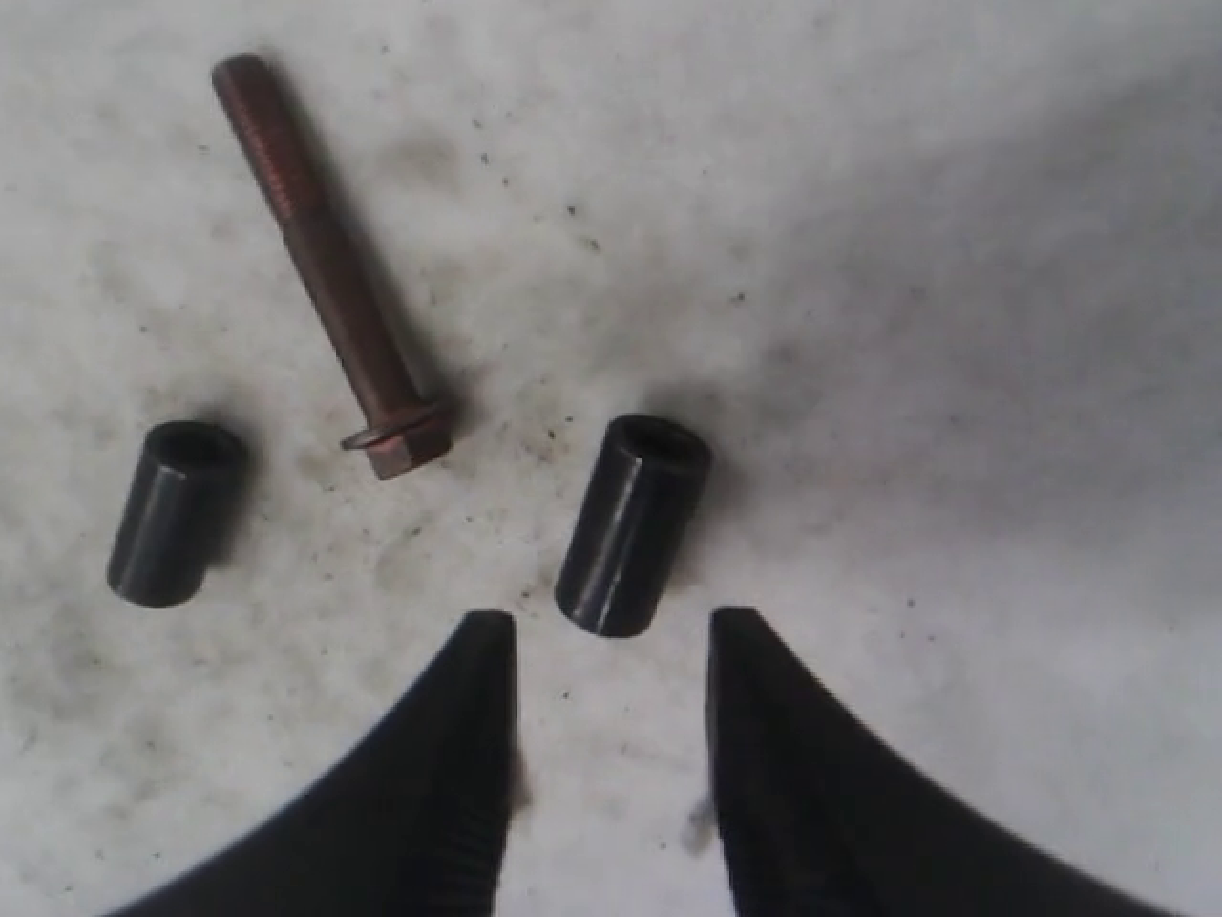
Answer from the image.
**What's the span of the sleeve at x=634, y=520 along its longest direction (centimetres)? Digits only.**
3.7

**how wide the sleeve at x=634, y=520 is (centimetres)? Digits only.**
1.7

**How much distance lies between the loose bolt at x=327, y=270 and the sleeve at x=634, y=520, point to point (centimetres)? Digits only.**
6.7

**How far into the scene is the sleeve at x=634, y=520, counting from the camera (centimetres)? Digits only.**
14.9

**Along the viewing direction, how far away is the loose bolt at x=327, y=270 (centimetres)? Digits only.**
15.8

